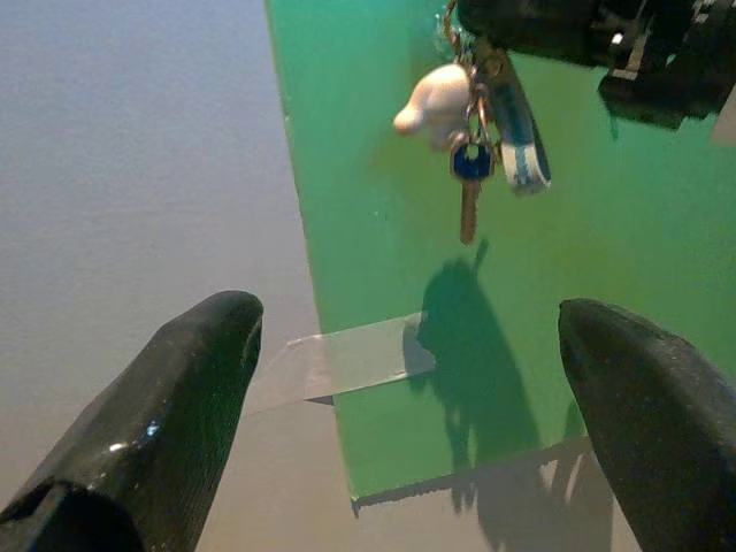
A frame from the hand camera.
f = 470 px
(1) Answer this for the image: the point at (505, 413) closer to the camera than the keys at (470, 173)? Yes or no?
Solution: No.
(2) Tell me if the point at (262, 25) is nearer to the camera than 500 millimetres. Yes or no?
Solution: Yes.
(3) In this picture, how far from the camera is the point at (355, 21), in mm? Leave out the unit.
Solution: 252
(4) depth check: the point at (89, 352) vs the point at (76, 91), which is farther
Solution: point at (89, 352)
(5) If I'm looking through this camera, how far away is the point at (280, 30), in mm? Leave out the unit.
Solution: 248
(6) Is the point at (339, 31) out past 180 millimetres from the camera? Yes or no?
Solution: Yes.
